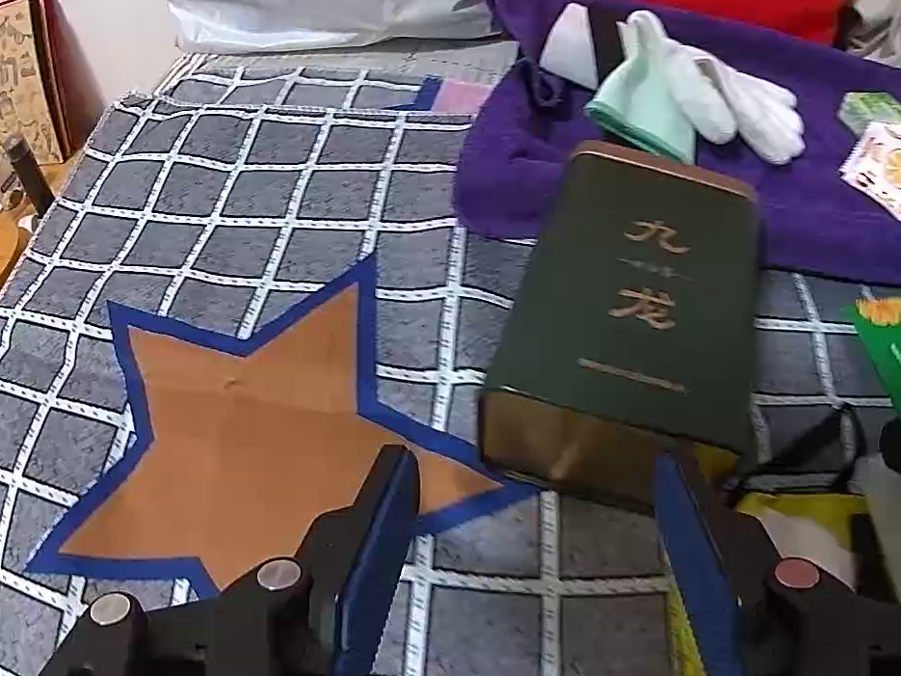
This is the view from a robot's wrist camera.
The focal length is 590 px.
The distance from the camera to the dark green box at pixel (623, 356) is 16.8 cm.
Along the camera's viewing axis, the purple towel at pixel (822, 226) is 25.9 cm out.
The physical width of the dark green box at pixel (623, 356) comes out to 7.5 cm.
The estimated distance from the purple towel at pixel (822, 226) to the dark green box at pixel (623, 356) is 15.4 cm.
